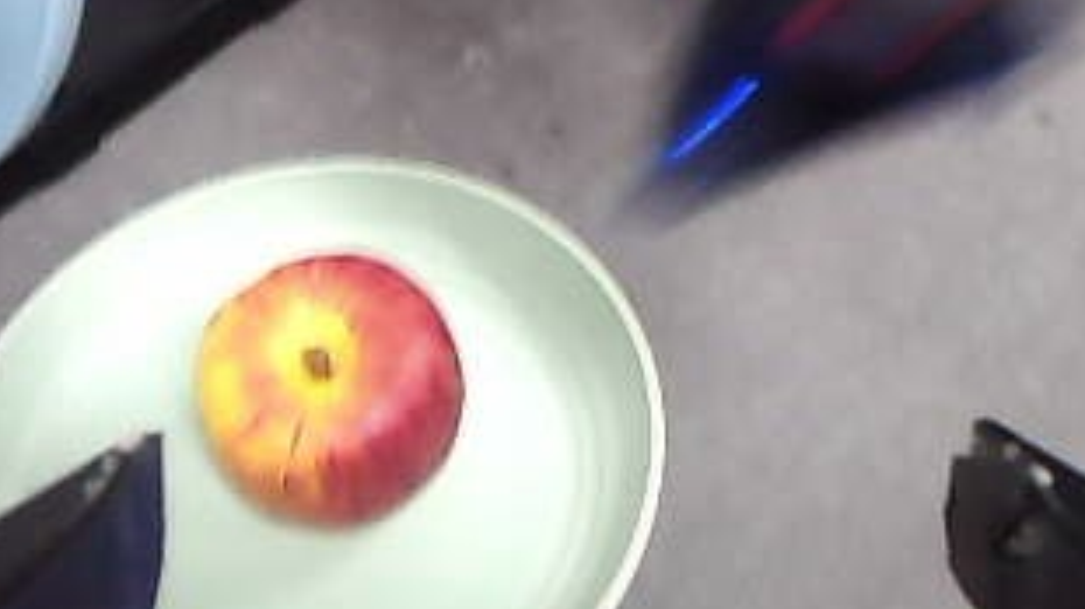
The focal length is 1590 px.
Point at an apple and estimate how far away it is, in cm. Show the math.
Location: (323, 365)
Endpoints: (289, 264), (373, 516)
Apparent size = √((373 - 289)² + (516 - 264)²) = 266 px
Actual size ≈ 7.1 cm
Depth = focal length × actual size / apparent size = 1590 × 7.1 / 266 = 42.4 cm
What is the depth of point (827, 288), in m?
0.497
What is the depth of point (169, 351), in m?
0.486
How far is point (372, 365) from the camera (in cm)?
42.1
